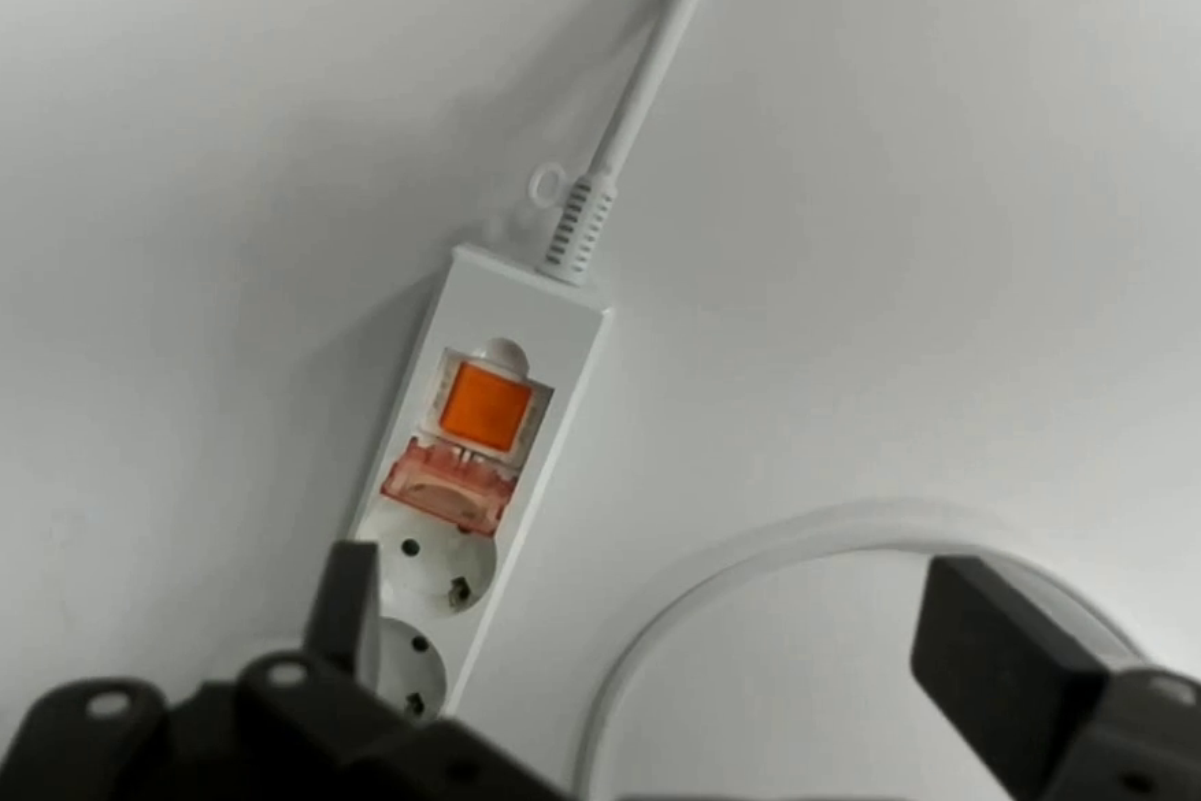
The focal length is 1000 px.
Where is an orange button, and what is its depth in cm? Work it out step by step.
Position in the image: (488, 397)
Opposite edges: (449, 395), (522, 421)
Size in pixels = √((522 - 449)² + (421 - 395)²) = 77 px
Real size ≈ 2.3 cm
Distance from the camera = focal length · real size / size in pixels = 1000 · 2.3 / 77 = 29.9 cm
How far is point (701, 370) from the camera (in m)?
0.31
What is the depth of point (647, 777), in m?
0.34
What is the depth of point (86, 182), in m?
0.32
